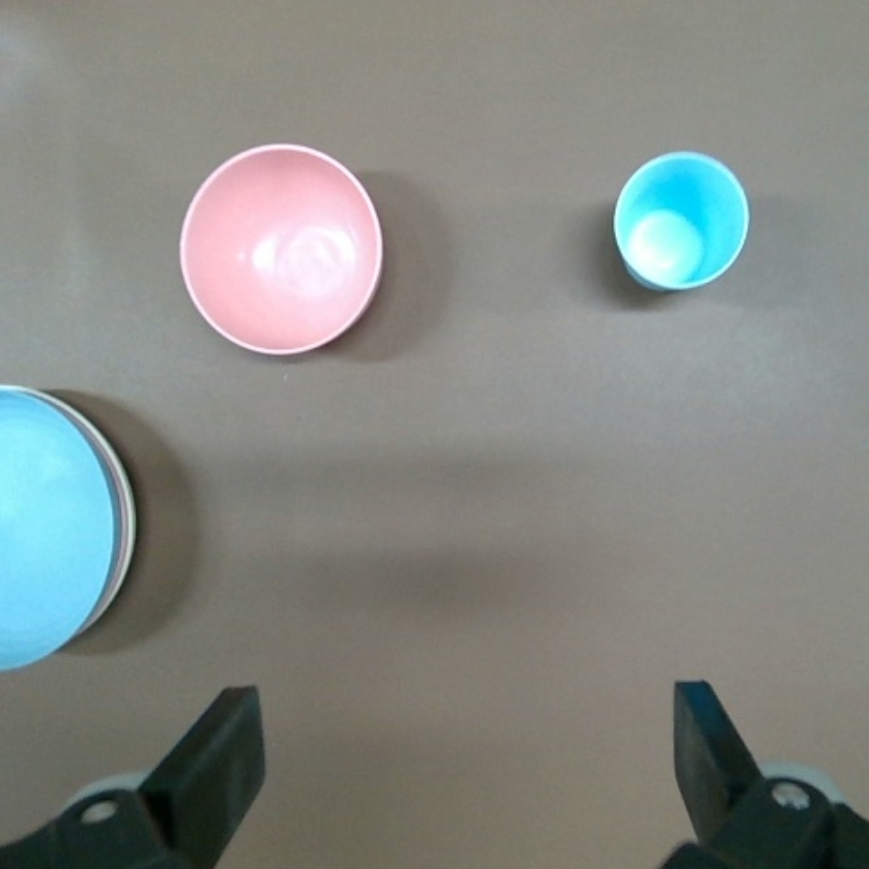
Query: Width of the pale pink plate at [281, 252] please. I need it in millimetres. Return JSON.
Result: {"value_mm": 132}
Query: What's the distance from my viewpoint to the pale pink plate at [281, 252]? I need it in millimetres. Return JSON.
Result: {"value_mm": 493}
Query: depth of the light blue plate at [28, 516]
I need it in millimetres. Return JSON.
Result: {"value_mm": 511}
